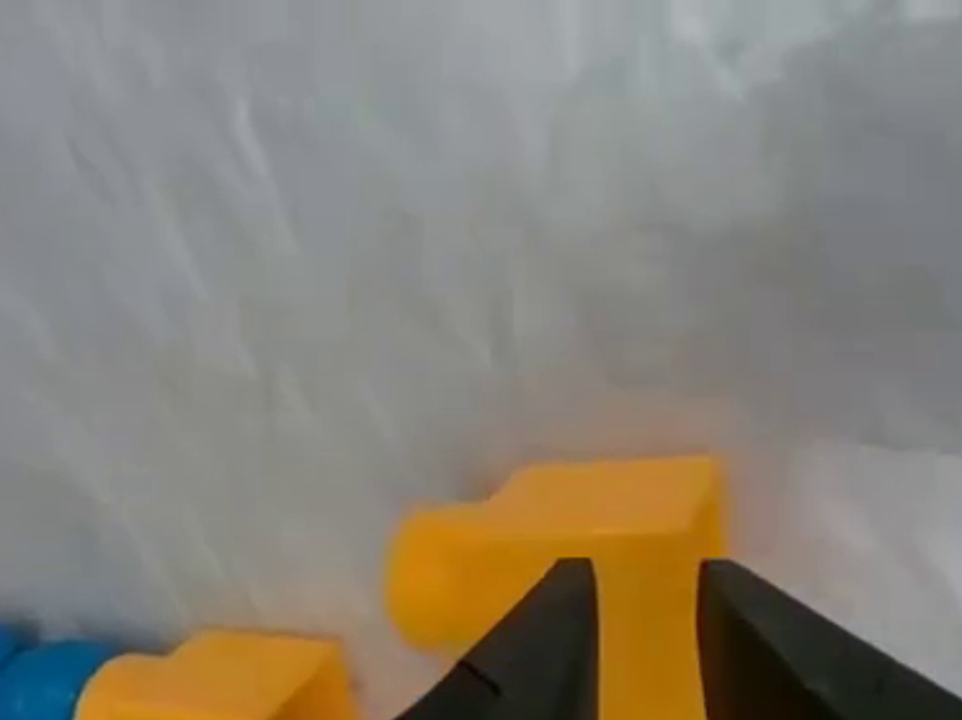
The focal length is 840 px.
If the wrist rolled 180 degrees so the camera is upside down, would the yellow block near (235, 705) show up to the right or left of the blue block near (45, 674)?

Left.

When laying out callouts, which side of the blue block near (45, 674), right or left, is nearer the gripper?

Right.

